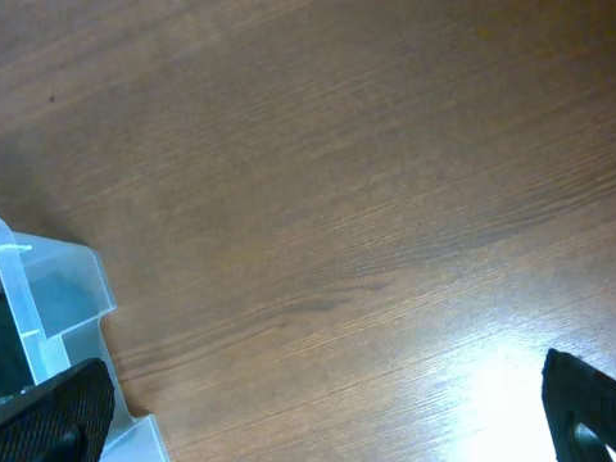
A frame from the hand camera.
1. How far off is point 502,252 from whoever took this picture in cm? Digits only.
37.5
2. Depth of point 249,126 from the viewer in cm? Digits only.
39.1
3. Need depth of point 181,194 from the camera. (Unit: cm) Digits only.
39.2
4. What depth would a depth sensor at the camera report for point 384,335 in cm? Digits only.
37.7
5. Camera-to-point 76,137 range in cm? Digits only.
40.0
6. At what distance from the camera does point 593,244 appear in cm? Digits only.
37.1
